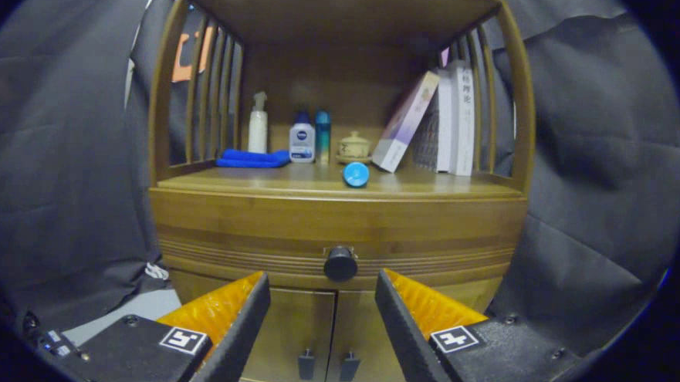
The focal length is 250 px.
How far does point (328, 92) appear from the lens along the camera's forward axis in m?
0.59

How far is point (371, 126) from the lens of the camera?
0.61m

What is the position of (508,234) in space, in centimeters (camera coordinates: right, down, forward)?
(25.2, 7.9, 30.2)

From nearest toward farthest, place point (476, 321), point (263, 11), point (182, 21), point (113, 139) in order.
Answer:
1. point (476, 321)
2. point (182, 21)
3. point (263, 11)
4. point (113, 139)

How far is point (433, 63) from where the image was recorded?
56.3 cm

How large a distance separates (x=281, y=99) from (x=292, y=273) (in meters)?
0.50

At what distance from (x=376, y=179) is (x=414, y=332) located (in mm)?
317

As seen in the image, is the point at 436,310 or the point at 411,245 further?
the point at 411,245

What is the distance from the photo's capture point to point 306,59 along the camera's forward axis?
1.854ft

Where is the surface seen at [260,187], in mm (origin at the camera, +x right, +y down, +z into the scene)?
(-100, -4, 303)

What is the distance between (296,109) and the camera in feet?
1.97

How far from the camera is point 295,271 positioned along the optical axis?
1.011 feet

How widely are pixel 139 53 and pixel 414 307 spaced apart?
151.3 centimetres

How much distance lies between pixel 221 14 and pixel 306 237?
1.747ft

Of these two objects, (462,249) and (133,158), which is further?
(133,158)

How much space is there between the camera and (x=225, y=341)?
0.07 meters

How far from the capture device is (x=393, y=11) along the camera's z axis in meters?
0.36

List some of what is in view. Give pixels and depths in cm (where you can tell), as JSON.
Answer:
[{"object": "slim teal bottle", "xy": [323, 135], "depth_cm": 59.4}, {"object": "folded blue cloth", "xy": [252, 159], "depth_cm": 48.1}, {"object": "small lidded ceramic pot", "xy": [355, 146], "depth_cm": 54.4}, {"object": "wooden countertop", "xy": [224, 180]}, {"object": "round dark knob", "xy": [340, 264], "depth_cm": 27.1}, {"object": "brown wooden cabinet", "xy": [502, 127], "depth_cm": 81.1}]
